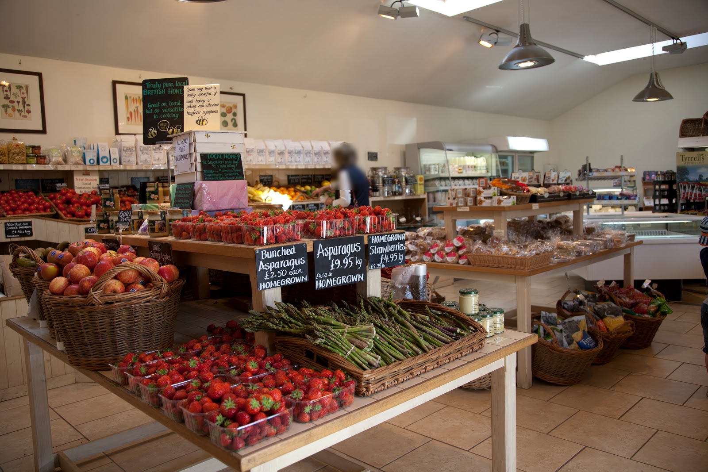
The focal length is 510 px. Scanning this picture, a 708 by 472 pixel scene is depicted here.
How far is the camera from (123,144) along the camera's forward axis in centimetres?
538

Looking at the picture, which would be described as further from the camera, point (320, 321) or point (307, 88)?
point (307, 88)

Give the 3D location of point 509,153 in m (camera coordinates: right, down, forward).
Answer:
(3.28, -1.73, 10.74)

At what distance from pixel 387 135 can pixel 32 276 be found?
22.7 feet

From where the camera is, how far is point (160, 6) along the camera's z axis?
5.05m

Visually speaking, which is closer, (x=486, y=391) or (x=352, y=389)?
(x=352, y=389)

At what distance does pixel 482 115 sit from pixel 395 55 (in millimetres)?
4289

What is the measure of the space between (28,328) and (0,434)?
1211 millimetres

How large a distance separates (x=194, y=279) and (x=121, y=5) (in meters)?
3.29

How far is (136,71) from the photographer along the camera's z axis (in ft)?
19.4

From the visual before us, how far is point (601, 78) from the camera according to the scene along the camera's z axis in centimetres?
1203

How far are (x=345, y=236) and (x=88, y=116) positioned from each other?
4688mm

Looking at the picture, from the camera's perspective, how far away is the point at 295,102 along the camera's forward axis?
24.5ft

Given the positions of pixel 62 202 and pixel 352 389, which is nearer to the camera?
pixel 352 389

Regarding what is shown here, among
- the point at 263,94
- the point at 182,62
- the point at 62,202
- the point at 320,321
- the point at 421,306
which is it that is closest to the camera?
the point at 320,321

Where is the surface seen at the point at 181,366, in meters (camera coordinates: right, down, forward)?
(-0.58, 0.44, 1.72)

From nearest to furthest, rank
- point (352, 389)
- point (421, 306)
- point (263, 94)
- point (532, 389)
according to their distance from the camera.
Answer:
1. point (352, 389)
2. point (421, 306)
3. point (532, 389)
4. point (263, 94)

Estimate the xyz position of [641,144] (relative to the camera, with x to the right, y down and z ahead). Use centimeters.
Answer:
(699, -222, 1243)

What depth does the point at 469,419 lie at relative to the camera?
10.8ft

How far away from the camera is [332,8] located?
19.4 ft

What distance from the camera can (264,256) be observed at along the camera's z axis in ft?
5.98

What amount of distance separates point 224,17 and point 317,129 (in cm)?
253

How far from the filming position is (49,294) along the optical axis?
2.03 metres
